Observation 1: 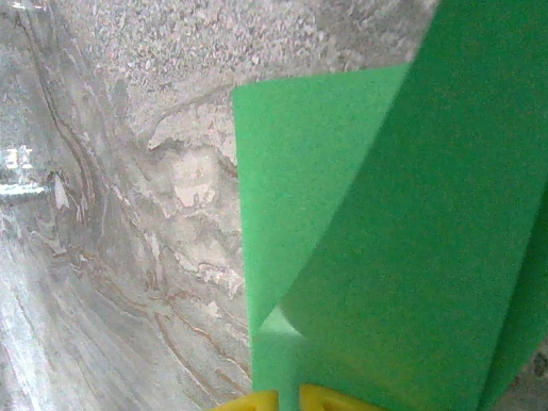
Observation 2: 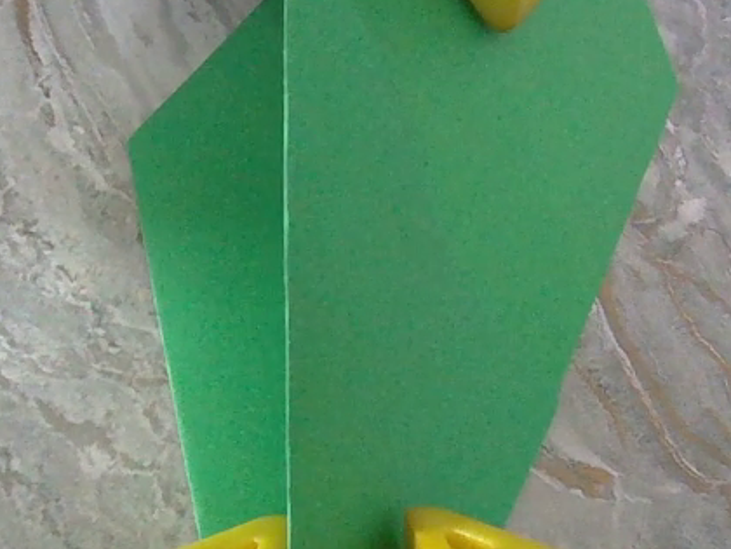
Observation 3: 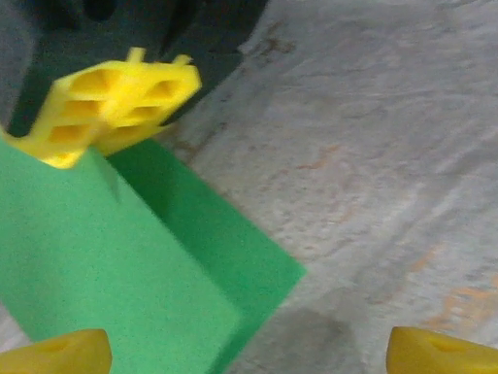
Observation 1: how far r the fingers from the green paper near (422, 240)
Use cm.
~5.1 centimetres
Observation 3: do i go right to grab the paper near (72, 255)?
no
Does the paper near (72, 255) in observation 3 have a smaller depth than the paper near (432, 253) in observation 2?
no
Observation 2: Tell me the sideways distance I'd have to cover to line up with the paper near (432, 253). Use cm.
1.2 centimetres right
